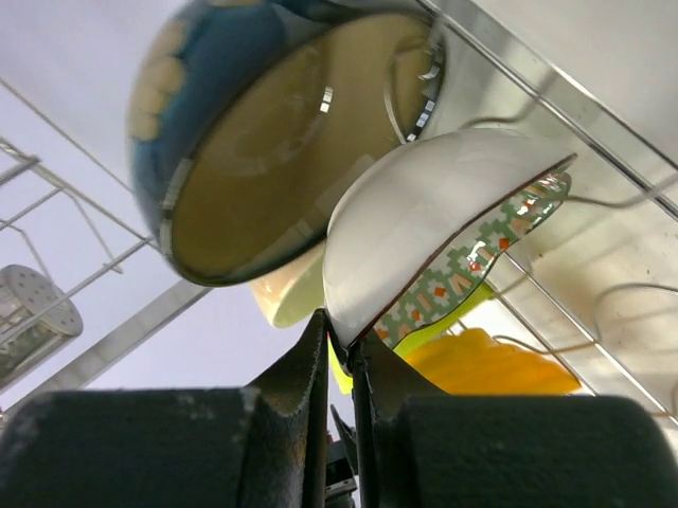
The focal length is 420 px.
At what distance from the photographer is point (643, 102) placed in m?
0.14

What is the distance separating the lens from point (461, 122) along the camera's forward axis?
22.1 cm

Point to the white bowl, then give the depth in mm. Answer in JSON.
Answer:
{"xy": [424, 234], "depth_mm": 110}

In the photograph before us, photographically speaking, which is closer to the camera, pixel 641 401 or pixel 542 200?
pixel 542 200

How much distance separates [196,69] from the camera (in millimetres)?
101

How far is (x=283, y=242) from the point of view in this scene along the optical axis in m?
0.21

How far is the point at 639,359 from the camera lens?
9.18 inches

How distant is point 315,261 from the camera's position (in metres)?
0.23

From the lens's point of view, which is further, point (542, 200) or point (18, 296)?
point (18, 296)

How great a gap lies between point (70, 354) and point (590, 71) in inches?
14.35

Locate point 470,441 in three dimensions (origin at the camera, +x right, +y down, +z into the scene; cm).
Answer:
(0.9, 1.4, 3.2)

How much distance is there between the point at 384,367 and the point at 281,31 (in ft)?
0.28

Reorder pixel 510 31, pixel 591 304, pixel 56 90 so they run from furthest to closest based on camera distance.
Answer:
pixel 56 90 > pixel 591 304 > pixel 510 31

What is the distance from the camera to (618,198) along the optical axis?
6.78 inches

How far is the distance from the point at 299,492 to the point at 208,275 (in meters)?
0.12

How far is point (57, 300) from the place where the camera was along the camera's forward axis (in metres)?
0.30

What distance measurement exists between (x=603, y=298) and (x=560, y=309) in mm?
42

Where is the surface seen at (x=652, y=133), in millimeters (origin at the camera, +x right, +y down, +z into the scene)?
(105, -44, 142)
